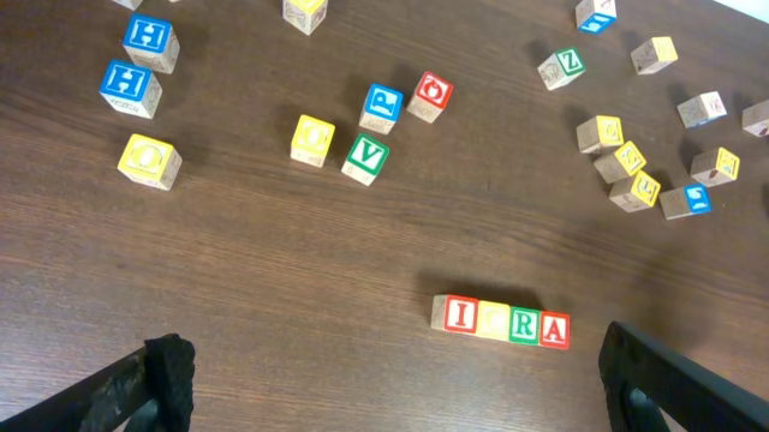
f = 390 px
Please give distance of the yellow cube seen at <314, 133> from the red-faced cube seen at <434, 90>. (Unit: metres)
0.123 metres
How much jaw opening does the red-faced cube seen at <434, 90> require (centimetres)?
3.1 centimetres
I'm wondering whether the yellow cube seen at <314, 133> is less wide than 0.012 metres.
Nope
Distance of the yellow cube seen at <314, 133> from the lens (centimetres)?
32.9 centimetres
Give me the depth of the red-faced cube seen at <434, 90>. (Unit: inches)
14.4 inches
